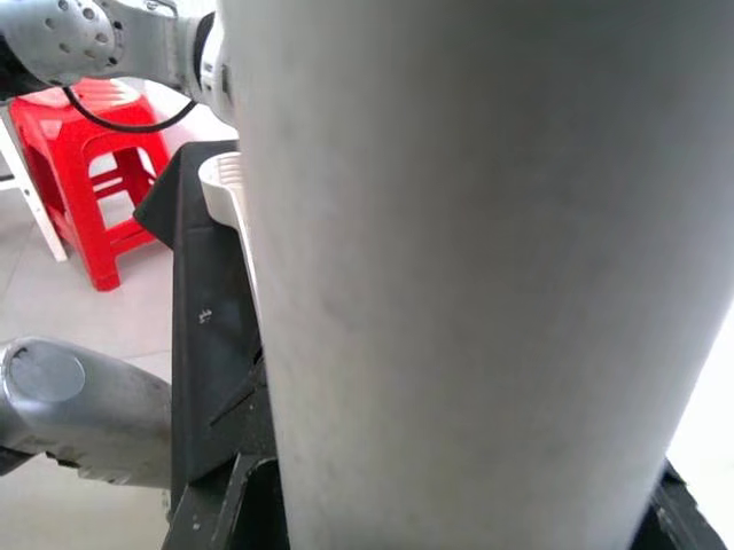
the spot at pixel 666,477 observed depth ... 2.6 in
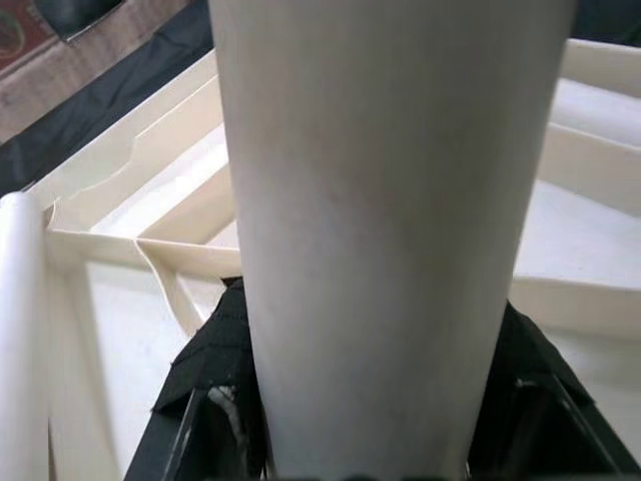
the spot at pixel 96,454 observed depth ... 7.1 in
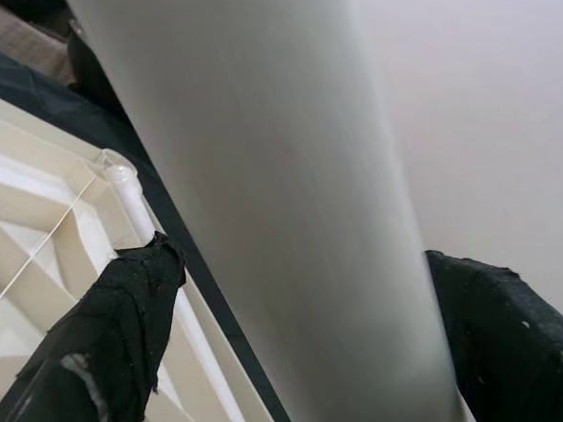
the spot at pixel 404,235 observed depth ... 2.5 in
